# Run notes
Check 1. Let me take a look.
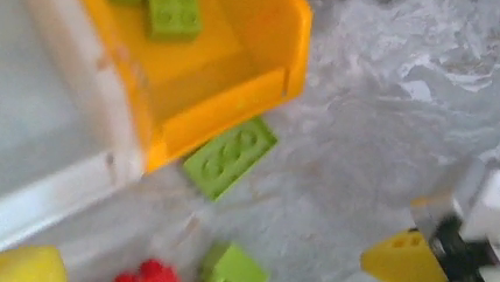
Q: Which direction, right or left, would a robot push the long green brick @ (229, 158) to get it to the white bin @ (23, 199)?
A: Left.
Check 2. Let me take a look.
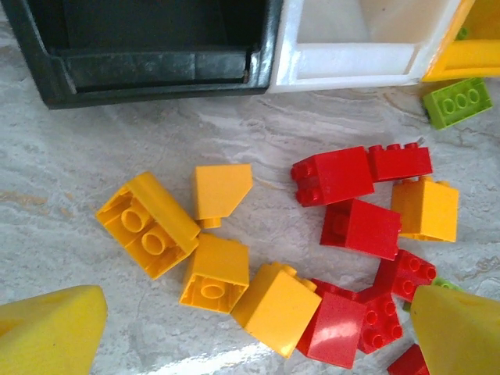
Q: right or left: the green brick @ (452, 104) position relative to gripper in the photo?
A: Right.
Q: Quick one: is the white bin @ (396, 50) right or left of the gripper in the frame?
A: Right.
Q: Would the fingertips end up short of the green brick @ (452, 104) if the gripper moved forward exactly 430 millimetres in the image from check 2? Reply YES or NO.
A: NO.
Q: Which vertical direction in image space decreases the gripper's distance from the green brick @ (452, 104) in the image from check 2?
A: Up.
